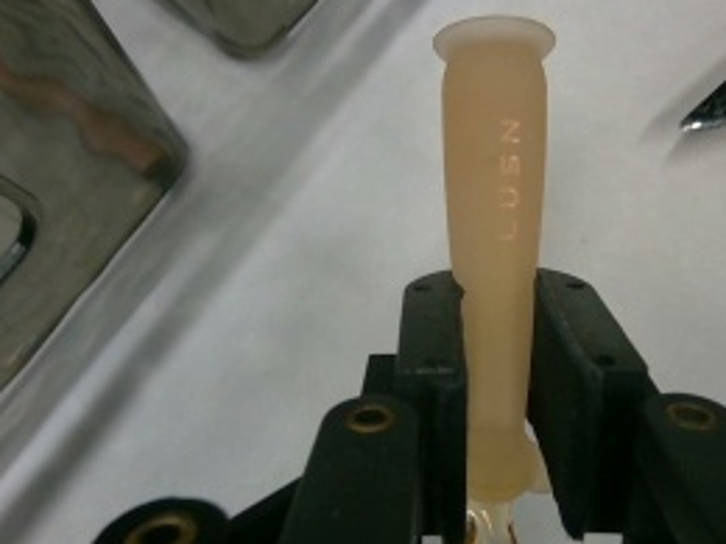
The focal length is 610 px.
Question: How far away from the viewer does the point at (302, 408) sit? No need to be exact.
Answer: 6 in.

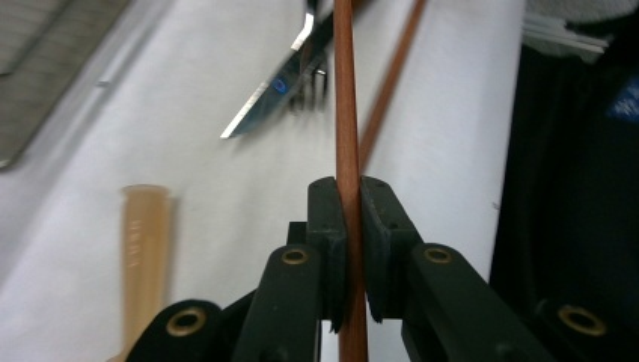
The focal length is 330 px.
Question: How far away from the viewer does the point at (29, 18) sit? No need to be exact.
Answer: 8 in.

